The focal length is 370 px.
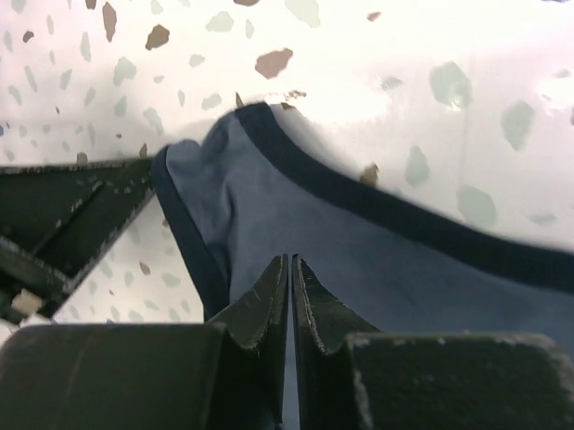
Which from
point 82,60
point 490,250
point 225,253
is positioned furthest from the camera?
point 82,60

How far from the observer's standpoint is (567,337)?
140 mm

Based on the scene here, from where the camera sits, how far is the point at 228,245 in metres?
0.211

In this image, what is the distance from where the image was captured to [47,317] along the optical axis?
165 mm

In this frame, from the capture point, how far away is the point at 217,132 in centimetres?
18.9

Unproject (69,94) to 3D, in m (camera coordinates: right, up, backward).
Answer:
(-0.151, 0.084, -0.253)

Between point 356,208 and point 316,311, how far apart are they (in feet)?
0.299

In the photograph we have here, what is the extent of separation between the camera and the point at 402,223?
0.163 m

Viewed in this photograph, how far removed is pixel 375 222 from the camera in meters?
0.169

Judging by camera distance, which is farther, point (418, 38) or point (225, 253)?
point (225, 253)

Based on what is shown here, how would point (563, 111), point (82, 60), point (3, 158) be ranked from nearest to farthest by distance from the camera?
point (563, 111)
point (82, 60)
point (3, 158)

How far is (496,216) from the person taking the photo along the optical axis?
0.146 m

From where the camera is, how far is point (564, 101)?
0.127 metres

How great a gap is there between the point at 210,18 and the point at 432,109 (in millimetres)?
120

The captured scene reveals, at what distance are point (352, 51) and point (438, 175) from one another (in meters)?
0.065

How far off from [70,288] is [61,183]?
0.174 ft

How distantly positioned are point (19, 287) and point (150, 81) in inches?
5.11

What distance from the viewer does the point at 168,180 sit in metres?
0.202

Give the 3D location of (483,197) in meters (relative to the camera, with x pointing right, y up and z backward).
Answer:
(0.080, 0.007, -0.147)

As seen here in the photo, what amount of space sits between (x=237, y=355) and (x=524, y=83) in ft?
0.474

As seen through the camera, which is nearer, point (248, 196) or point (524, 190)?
point (524, 190)

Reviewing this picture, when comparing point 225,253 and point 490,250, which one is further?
point 225,253

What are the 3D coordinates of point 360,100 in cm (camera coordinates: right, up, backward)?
(3.2, 5.0, -16.1)
